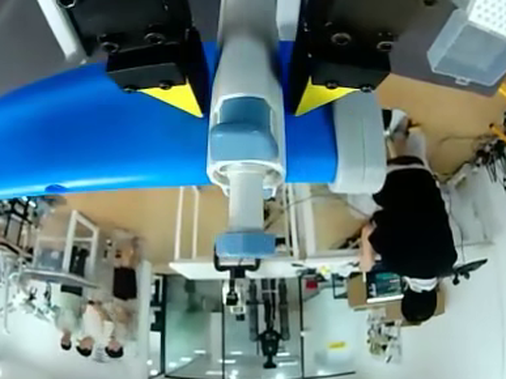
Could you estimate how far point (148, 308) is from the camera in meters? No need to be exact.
In camera coordinates, point (148, 308) has a depth of 4.3 m.
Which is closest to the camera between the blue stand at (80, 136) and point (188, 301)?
Between the blue stand at (80, 136) and point (188, 301), the one closer to the camera is the blue stand at (80, 136).
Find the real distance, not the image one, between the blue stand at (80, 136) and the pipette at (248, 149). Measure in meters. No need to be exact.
The blue stand at (80, 136) and the pipette at (248, 149) sit about 0.1 m from each other.
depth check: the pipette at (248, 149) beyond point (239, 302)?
Nope.
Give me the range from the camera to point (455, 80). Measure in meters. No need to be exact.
The depth of point (455, 80) is 0.3 m.
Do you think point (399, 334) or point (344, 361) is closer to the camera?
In the comparison between point (399, 334) and point (344, 361), the closer to the camera is point (399, 334).
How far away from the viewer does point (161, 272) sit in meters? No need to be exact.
From the viewpoint of this photo, point (161, 272) is 5.3 m away.
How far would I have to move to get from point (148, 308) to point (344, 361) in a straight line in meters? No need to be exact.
Going straight from point (148, 308) to point (344, 361) covers 4.0 m.
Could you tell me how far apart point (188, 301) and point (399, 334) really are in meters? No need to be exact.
Between point (188, 301) and point (399, 334), the distance is 4.0 m.
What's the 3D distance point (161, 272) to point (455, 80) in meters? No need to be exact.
The straight-line distance between point (161, 272) and point (455, 80) is 5.7 m.
